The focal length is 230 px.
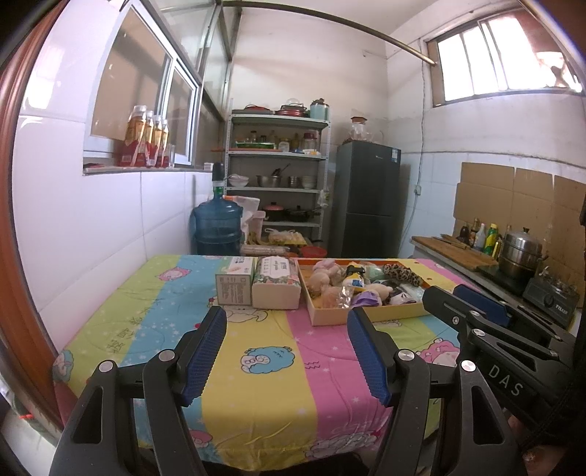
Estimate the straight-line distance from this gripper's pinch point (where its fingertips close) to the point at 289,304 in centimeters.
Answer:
28.0

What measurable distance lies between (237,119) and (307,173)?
38.83 inches

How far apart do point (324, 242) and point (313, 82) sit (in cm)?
196.1

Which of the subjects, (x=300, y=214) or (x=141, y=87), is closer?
(x=141, y=87)

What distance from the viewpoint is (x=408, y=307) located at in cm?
37.5

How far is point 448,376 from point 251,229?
1659 millimetres

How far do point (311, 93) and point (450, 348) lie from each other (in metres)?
2.739

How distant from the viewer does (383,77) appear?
2165 mm

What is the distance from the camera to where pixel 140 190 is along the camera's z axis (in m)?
0.546

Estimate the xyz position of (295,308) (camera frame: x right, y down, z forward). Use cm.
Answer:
(1.3, 10.7, 40.7)

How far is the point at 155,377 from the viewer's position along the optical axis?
61 millimetres

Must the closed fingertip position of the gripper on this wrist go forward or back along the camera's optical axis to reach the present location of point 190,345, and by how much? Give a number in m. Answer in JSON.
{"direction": "back", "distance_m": 0.047}

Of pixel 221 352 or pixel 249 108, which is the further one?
pixel 249 108

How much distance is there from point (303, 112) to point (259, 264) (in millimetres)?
2136

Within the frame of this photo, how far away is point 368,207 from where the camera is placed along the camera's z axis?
7.016 feet

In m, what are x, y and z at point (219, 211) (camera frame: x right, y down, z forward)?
(-0.366, -0.201, 1.139)

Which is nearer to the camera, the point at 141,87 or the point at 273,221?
the point at 141,87

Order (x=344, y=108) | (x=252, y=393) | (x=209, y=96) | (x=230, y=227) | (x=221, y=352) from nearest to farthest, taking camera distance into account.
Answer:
(x=252, y=393), (x=221, y=352), (x=230, y=227), (x=209, y=96), (x=344, y=108)

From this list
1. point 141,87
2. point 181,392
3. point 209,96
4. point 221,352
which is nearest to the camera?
point 181,392

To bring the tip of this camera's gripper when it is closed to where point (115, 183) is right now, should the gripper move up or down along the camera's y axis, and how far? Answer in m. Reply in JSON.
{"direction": "up", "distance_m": 0.194}

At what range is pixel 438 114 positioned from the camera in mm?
1524

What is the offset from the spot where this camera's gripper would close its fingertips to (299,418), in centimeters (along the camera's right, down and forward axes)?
(1.3, 15.6, 7.4)

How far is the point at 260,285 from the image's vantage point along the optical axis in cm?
38.7

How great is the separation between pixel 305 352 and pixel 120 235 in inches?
19.95

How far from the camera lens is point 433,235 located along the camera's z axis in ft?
5.981

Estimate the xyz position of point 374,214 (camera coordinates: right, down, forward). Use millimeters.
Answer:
(876, -368, 2171)

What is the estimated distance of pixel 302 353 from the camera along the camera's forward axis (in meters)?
0.301
